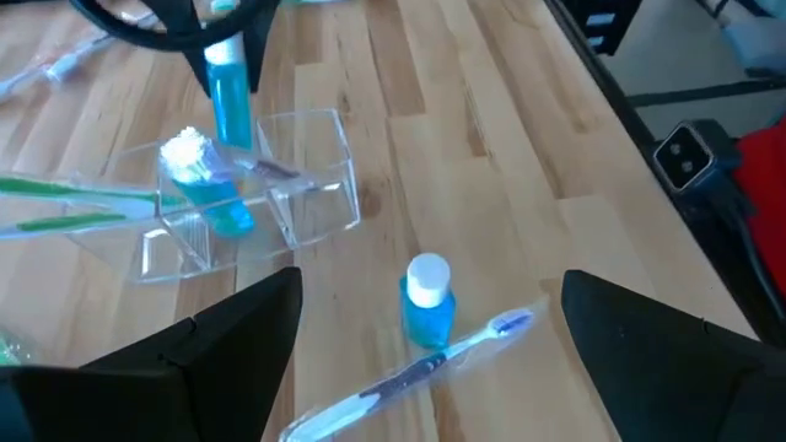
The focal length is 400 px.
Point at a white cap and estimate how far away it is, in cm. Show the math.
Location: (430, 269)
Opposite edges: (428, 253), (428, 307)
Apparent size = 307 - 253 = 54 px
Physical size ≈ 2.9 cm
Distance = focal length · physical size / apparent size = 400 · 2.9 / 54 = 21.5 cm
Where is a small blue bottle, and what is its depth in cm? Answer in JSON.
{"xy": [426, 295], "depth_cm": 20.9}
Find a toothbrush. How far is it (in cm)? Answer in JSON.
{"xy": [511, 323], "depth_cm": 28.0}
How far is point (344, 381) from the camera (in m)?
0.271
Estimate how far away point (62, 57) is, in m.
0.477
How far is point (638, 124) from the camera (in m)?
0.387
